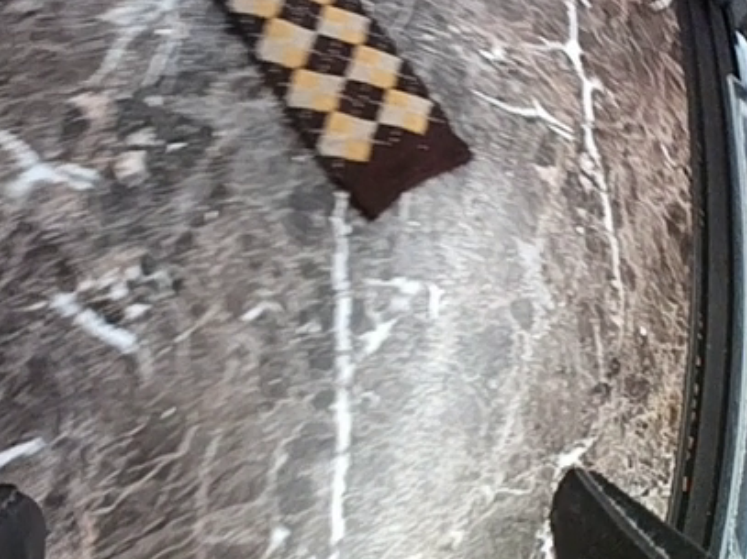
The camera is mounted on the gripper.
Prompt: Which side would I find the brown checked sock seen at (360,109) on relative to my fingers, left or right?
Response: right

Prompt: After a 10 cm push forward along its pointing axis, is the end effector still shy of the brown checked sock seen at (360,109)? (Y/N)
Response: Y

